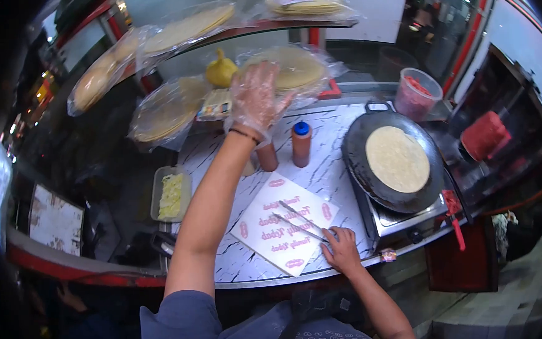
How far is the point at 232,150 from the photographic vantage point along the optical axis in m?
0.342

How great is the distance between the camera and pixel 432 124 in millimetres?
621

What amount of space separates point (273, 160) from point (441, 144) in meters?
0.792

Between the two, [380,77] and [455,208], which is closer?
[455,208]

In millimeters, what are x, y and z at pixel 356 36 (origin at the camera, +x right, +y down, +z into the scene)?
(290, -478, 514)

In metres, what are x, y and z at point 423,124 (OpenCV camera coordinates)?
(0.669, -0.209, 0.638)

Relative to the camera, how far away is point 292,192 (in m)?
0.621

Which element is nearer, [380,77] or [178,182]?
[178,182]

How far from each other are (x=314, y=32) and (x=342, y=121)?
375 millimetres

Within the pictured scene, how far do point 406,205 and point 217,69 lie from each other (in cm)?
63.0

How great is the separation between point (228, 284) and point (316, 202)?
38.2cm

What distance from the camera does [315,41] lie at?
0.529m

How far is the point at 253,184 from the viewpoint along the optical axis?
2.141 feet

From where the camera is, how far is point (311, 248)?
0.524m

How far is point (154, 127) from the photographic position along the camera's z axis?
0.447 metres

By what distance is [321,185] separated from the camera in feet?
2.029

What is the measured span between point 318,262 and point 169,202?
0.543m

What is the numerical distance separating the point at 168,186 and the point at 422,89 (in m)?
1.126

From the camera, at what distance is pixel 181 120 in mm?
453

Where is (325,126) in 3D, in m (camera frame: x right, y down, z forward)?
(0.212, -0.168, 0.722)

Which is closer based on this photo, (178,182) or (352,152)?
(352,152)
